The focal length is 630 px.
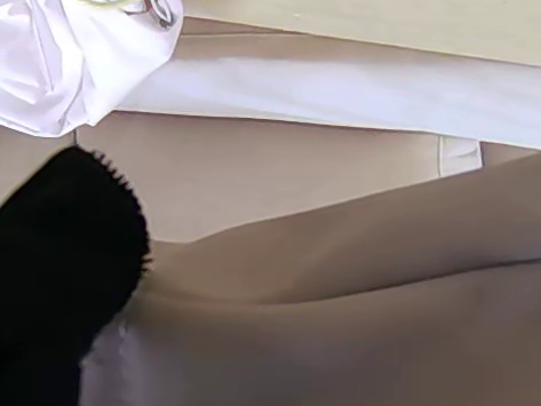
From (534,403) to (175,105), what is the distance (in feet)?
1.811

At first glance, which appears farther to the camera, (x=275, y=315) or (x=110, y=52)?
(x=110, y=52)

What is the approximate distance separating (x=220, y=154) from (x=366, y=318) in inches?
20.00

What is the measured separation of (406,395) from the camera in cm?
8.4

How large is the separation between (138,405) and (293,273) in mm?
30

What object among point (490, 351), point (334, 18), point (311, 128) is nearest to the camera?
point (490, 351)

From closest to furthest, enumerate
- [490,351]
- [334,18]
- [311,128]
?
[490,351]
[334,18]
[311,128]

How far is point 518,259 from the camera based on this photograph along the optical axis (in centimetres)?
8.7

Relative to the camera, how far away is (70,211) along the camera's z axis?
0.269 feet

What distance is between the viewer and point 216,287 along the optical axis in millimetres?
93

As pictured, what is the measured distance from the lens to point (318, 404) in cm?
8.6

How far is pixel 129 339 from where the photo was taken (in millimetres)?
90

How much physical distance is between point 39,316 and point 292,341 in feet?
0.112

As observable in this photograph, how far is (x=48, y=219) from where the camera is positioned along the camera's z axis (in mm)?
80

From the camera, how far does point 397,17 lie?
43.9 centimetres

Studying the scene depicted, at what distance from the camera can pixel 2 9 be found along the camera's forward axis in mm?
469

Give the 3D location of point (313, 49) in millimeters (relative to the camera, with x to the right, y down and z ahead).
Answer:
(38, -127, 544)

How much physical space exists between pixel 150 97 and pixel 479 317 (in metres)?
0.563

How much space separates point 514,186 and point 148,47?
0.408 meters

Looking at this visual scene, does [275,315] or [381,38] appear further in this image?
[381,38]

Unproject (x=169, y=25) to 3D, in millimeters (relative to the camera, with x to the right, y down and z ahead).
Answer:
(-68, -120, 451)

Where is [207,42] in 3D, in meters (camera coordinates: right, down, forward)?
(-0.055, -0.142, 0.588)

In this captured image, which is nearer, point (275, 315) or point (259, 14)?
point (275, 315)
